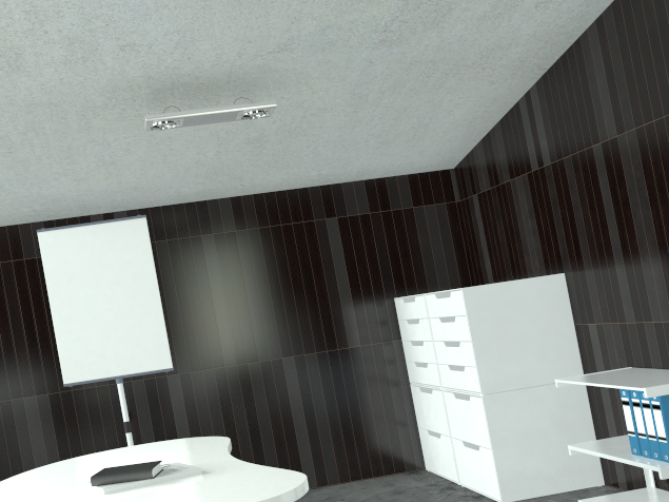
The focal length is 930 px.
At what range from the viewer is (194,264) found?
608 centimetres

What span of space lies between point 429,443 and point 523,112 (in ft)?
7.14

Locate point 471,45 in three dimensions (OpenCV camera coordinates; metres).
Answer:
(0.64, -0.97, 4.56)

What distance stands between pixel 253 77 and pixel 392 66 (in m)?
0.70

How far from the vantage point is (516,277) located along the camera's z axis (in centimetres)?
582

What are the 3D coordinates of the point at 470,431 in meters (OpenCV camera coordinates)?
(0.76, 1.02, 5.29)

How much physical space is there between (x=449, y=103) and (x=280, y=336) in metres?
1.91

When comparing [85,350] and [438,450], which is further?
[438,450]

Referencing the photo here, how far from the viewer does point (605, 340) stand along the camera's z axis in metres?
4.89

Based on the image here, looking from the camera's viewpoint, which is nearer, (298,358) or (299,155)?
(299,155)

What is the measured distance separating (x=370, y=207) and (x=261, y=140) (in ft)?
4.41

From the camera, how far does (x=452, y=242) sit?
255 inches

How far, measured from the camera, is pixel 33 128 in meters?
4.44

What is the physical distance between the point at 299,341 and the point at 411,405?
876 mm

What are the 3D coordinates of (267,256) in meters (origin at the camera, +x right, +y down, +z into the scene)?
(-0.45, 0.04, 6.19)

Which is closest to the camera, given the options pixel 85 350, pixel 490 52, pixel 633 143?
pixel 633 143

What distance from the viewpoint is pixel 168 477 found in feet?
8.66

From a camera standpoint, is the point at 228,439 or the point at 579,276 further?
the point at 579,276

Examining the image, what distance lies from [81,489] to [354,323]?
3699mm

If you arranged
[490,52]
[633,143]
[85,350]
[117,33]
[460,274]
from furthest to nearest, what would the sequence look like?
[460,274], [85,350], [490,52], [633,143], [117,33]

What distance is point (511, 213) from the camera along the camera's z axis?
575 cm

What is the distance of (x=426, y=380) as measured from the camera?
19.4 feet

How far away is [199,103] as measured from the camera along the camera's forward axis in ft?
15.0
